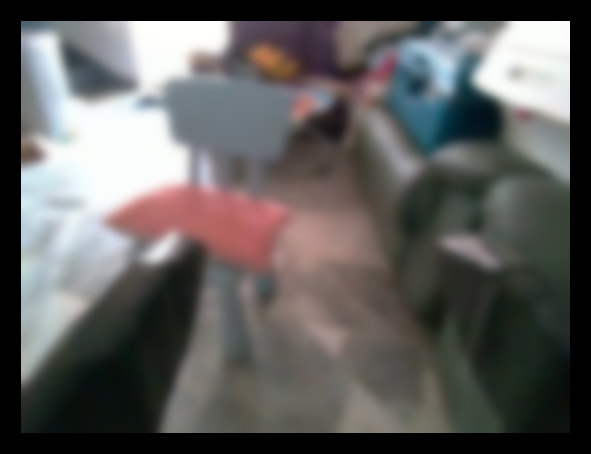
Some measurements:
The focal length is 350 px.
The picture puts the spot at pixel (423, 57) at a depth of one hundred seven centimetres.
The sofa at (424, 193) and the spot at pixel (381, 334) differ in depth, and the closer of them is the sofa at (424, 193).
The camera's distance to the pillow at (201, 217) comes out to eighty-five centimetres.
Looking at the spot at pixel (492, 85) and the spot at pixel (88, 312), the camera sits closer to the spot at pixel (88, 312).
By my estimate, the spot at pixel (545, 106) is fifty-six centimetres from the camera.
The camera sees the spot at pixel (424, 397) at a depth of eighty-seven centimetres.
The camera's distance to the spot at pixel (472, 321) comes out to eight centimetres.
